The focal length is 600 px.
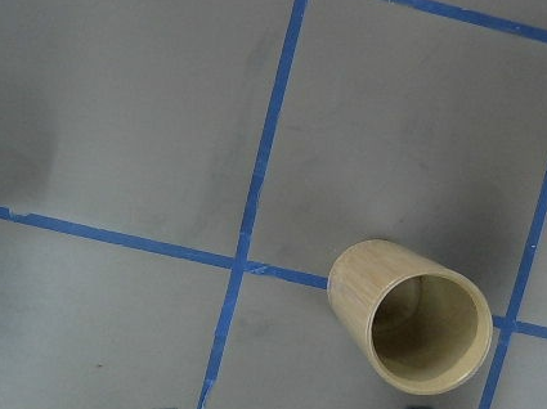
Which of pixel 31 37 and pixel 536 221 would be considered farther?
pixel 536 221

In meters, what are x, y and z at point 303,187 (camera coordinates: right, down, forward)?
(0.024, -0.014, 0.488)

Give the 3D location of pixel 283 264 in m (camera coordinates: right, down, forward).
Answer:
(0.008, 0.049, 0.493)

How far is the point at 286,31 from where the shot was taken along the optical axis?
0.475m

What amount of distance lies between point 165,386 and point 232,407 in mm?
59

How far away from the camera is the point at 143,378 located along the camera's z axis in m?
0.491

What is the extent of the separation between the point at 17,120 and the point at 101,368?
0.212 meters

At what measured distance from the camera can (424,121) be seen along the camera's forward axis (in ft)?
1.613

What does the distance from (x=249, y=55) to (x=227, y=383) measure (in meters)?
0.270

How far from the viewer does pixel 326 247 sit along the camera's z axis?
494mm

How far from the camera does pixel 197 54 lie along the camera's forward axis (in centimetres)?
47.1

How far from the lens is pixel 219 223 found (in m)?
0.485

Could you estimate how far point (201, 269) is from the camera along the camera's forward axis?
487 mm

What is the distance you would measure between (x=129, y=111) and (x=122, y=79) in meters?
0.025

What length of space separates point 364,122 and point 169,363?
0.255 metres

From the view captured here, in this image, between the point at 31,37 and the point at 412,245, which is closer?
the point at 31,37

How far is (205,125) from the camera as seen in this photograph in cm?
47.7

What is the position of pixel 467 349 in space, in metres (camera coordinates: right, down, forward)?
(0.126, 0.094, 0.391)

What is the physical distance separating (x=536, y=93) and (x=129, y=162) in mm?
333

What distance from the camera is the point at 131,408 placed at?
1.616ft
